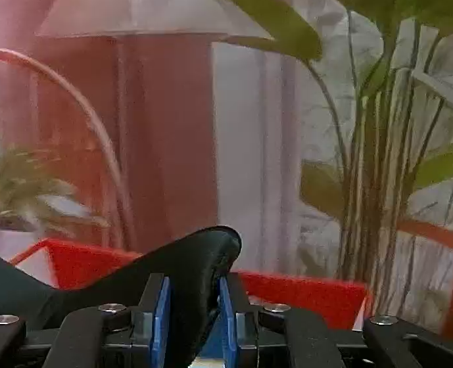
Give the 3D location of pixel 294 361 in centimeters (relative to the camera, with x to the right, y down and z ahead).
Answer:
(1.1, 2.9, 7.7)

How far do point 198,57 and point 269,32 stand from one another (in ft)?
0.274

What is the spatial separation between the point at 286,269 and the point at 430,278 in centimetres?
17.7

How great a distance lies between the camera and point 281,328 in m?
0.095

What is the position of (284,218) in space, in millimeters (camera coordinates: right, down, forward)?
(68, 41, 574)

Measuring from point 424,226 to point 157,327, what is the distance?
1.596ft

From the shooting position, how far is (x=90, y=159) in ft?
1.980

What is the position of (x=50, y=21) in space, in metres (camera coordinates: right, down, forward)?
(-0.220, -0.204, 0.567)

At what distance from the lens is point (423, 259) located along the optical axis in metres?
0.531

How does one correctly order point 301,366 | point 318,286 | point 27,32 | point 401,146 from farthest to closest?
point 27,32 → point 401,146 → point 318,286 → point 301,366

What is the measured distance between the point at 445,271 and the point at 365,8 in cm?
30.4

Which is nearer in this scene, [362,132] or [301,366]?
[301,366]

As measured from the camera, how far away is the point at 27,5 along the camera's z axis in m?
0.574

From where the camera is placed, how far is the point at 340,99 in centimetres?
50.5

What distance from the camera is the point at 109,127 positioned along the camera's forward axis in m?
0.583

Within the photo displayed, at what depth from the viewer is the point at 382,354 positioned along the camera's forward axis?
78mm

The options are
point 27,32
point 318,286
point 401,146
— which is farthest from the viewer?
point 27,32

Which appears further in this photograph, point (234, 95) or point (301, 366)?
point (234, 95)

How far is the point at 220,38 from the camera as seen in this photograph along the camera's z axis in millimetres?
513

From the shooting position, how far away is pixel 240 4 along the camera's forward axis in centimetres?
49.6

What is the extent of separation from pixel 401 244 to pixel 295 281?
20.7 cm

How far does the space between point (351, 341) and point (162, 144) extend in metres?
0.501
